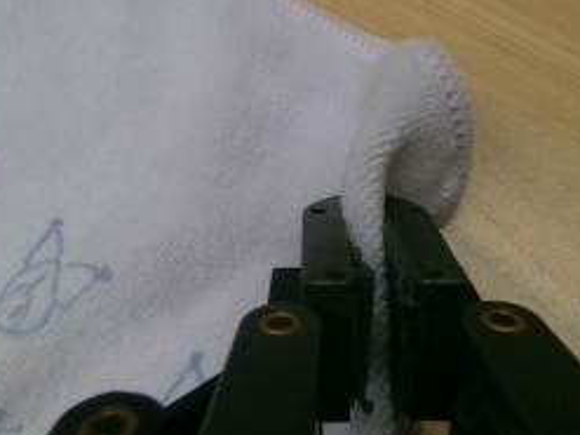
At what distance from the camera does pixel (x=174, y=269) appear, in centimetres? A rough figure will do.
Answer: Pixel (x=174, y=269) sits about 10 centimetres away.
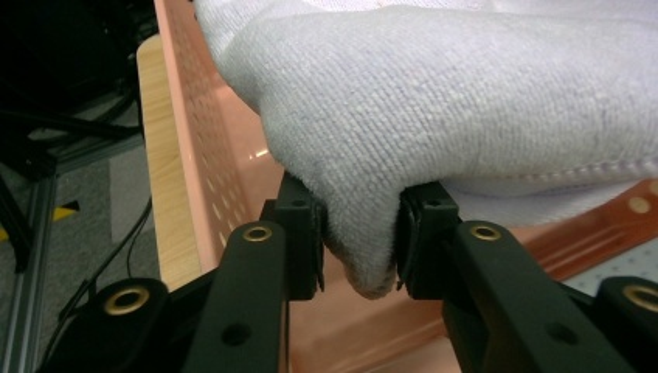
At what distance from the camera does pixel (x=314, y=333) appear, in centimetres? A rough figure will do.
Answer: Pixel (x=314, y=333) sits about 18 centimetres away.
